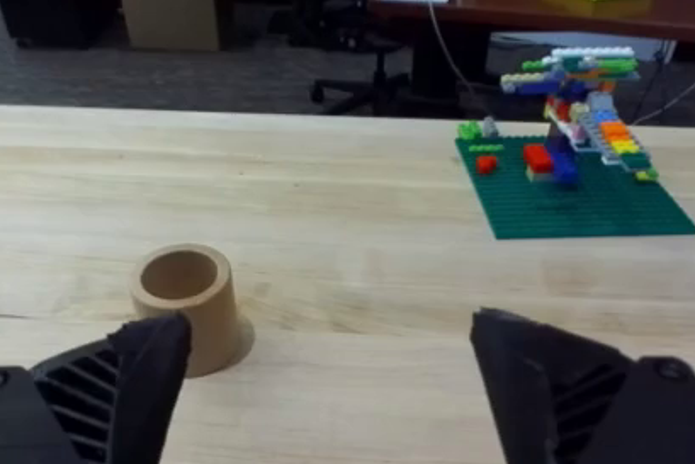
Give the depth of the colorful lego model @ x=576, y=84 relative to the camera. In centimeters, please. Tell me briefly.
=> Estimated at 50.3 cm.
